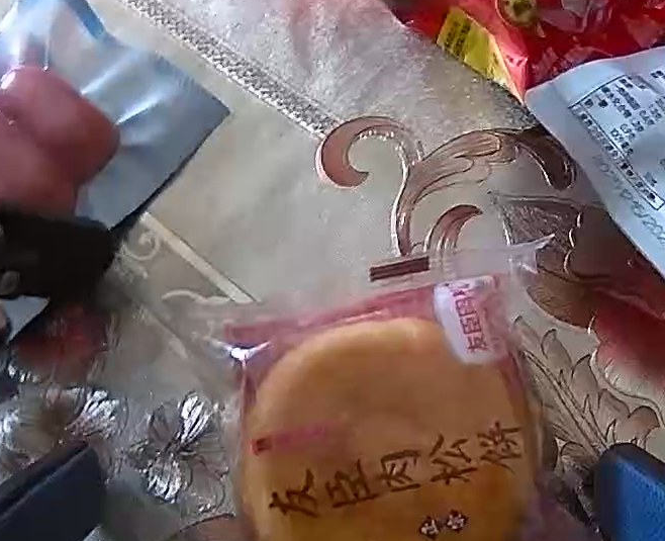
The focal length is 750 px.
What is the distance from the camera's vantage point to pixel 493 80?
0.185m

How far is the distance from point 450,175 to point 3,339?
113 mm

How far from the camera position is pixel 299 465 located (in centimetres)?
12.8

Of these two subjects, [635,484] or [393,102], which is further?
[393,102]

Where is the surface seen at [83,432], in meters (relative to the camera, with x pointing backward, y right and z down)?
(-0.154, -0.054, 0.035)

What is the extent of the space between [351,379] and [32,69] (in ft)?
0.384

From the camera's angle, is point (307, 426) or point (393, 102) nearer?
point (307, 426)

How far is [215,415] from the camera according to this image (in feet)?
0.508

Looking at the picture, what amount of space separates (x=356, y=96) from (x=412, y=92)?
0.046 feet

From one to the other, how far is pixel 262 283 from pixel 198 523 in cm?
5.4

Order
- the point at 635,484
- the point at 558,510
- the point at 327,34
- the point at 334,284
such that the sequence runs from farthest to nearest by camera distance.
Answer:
the point at 327,34
the point at 334,284
the point at 558,510
the point at 635,484

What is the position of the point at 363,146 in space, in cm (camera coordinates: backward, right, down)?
(-17.8, 0.7, -2.9)

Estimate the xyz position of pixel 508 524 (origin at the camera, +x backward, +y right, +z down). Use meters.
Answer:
(-0.124, 0.031, 0.044)

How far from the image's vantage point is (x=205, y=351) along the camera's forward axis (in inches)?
6.30

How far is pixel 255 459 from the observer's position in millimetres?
130

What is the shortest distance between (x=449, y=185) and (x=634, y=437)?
0.071 m

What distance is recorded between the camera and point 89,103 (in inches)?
6.99

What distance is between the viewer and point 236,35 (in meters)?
0.192

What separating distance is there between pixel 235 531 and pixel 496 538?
2.11 inches

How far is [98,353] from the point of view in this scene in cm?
16.1

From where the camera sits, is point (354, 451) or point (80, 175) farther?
point (80, 175)

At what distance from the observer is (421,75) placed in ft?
0.609

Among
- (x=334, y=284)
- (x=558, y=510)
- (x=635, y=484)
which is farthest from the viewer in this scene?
(x=334, y=284)
